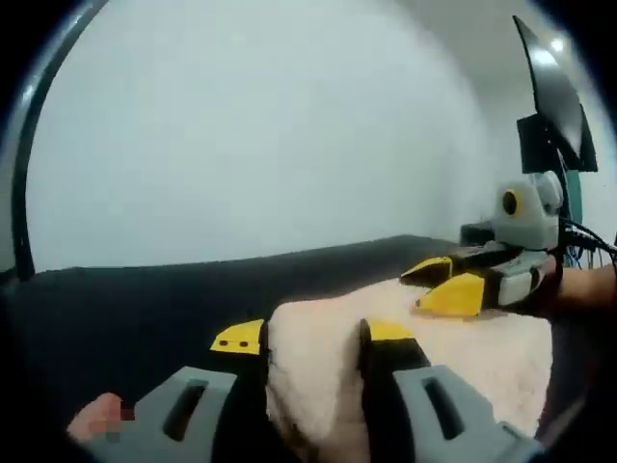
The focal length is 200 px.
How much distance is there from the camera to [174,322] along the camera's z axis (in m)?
0.16

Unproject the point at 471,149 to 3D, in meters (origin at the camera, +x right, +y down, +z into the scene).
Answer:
(0.872, -0.446, 0.811)

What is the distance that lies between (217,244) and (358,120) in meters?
0.49

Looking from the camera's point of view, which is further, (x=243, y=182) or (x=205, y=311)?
(x=243, y=182)

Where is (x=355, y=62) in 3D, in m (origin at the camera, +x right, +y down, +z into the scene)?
(0.130, -0.532, 0.472)

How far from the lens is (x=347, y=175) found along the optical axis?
0.53 metres

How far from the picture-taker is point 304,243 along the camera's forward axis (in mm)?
496

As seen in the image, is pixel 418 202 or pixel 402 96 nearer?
pixel 402 96

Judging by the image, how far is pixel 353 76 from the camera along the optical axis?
1.574 ft

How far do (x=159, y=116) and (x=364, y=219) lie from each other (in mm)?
589

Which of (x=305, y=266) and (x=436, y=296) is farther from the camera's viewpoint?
(x=305, y=266)

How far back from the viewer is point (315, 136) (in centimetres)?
46.4

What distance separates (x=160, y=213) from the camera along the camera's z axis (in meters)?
0.31

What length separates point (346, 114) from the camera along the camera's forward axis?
1.624 ft

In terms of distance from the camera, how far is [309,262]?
39.4cm

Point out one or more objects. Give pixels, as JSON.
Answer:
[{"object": "dark table", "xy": [145, 309]}, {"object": "cream towel", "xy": [434, 352]}]

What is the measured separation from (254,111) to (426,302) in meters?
0.45

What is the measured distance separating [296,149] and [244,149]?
0.12 meters
